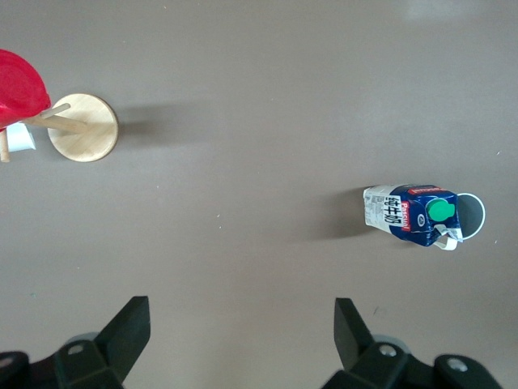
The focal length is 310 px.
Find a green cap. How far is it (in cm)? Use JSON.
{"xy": [439, 210], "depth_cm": 44.0}
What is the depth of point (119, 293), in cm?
63.3
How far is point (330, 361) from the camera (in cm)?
67.1
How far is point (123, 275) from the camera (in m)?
0.63
